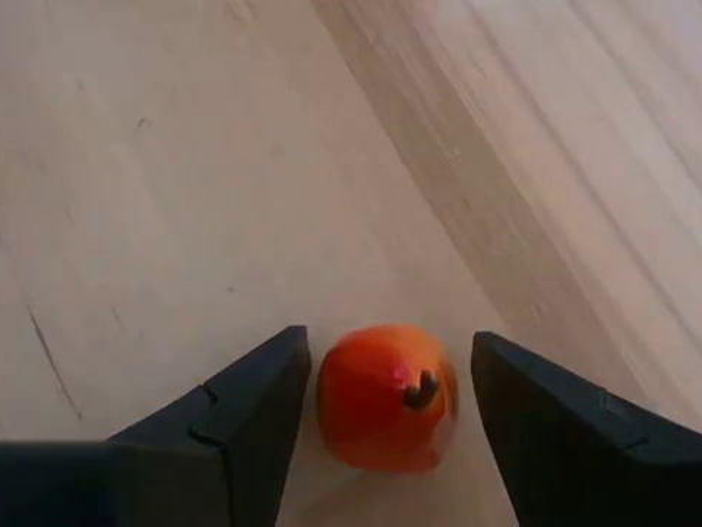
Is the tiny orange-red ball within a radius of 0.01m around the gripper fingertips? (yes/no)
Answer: No
